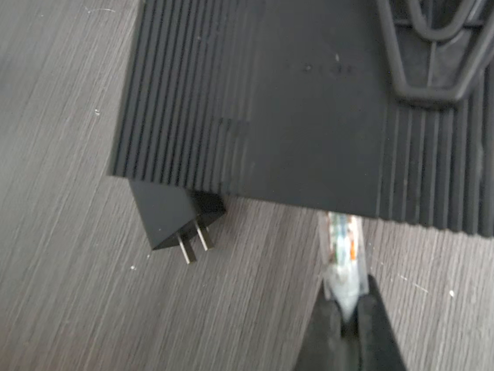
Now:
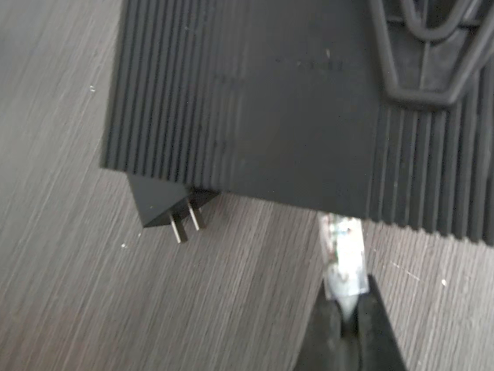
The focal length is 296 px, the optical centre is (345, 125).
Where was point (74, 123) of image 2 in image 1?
[80, 146]
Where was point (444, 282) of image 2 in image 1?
[452, 293]
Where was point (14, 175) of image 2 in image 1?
[23, 201]
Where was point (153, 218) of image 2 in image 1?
[162, 241]
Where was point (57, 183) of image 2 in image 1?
[65, 207]
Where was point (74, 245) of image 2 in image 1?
[84, 268]
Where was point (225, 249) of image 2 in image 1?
[234, 267]
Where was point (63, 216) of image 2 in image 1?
[72, 239]
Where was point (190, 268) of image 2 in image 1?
[199, 287]
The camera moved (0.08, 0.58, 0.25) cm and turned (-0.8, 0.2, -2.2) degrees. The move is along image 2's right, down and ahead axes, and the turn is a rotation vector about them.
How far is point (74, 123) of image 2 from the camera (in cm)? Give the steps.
Same point in image 1: (80, 146)
Lens distortion: small
Corrected for the turn = (80, 146) rotated by (0.8, -0.2, 2.2) degrees = (78, 132)
Parallax in y = 132 - 123 = 9 px, too small to triangulate
Depth ≈ 21.9 cm
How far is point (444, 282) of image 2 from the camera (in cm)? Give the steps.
Same point in image 1: (452, 293)
Lens distortion: small, but non-square pixels can throw off triangulation
Depth ≈ 14.8 cm
